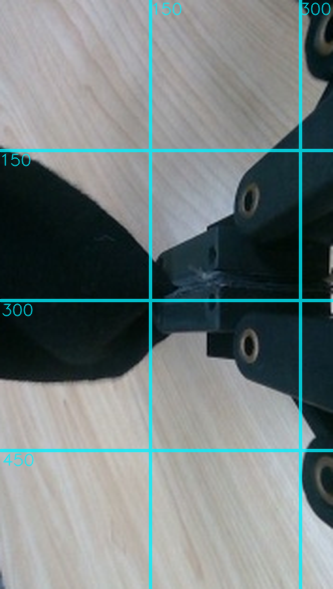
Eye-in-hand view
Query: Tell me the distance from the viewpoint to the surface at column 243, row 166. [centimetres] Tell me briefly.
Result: 20.3cm from the camera.
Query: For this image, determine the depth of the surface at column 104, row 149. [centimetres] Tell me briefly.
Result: 28.3cm.
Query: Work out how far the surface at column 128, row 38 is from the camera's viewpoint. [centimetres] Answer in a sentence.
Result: The depth is 27.2cm.
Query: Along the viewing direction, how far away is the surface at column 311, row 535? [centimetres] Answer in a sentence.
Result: It's 16.3cm away.
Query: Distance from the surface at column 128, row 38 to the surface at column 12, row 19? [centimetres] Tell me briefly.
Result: About 18.6cm, straight-line.
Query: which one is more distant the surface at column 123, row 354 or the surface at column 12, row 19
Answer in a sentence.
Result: It would be the surface at column 12, row 19.
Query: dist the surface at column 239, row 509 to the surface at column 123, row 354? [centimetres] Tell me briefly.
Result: roughly 12.5cm
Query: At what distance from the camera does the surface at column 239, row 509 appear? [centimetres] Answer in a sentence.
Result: The surface at column 239, row 509 sits about 18.9cm away.
